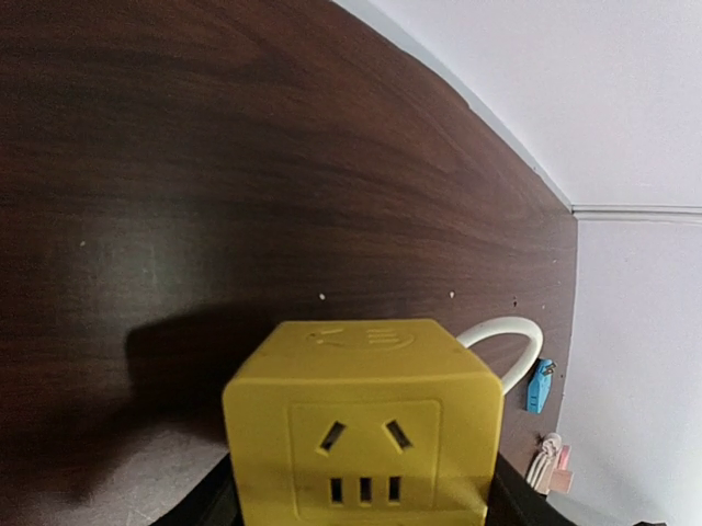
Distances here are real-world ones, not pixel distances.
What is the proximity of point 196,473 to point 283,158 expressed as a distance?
113 mm

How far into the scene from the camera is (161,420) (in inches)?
3.71

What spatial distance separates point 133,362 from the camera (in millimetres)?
88

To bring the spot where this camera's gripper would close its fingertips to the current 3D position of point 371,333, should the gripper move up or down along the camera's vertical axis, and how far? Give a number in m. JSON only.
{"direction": "up", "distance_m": 0.036}

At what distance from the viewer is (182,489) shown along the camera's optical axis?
0.098 meters

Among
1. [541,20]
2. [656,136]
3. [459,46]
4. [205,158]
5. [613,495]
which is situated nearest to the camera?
[205,158]

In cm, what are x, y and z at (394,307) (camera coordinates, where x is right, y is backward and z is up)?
(1.7, -18.2, -1.7)

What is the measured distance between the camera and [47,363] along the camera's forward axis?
0.069 meters

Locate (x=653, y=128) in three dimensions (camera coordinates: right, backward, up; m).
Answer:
(0.297, -0.273, 0.147)

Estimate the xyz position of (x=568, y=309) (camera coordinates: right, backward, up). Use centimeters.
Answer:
(39.7, -62.7, -6.8)

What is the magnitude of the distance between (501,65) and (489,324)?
0.612 ft

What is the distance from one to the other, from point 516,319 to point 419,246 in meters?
0.066

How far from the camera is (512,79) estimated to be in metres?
0.237

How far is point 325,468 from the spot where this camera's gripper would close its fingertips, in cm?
2.8

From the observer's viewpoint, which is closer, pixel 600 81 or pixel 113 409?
pixel 113 409

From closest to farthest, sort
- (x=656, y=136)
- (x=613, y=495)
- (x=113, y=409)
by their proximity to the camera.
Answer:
(x=113, y=409), (x=656, y=136), (x=613, y=495)

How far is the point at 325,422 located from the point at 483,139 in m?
0.256

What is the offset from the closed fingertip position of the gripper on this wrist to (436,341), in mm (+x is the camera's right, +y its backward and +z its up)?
(19, -3, 35)

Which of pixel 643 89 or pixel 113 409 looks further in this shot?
pixel 643 89

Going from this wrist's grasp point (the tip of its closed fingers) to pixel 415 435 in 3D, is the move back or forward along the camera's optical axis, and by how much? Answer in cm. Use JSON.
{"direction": "back", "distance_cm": 2.3}

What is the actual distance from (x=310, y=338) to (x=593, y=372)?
83.0 centimetres

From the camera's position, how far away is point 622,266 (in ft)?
2.199

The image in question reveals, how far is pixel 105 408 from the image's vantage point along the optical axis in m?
0.081

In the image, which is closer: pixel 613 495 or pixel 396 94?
pixel 396 94

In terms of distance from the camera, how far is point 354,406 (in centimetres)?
6.9

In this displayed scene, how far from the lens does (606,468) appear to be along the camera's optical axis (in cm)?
65.1

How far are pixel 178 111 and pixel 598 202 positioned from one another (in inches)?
30.32
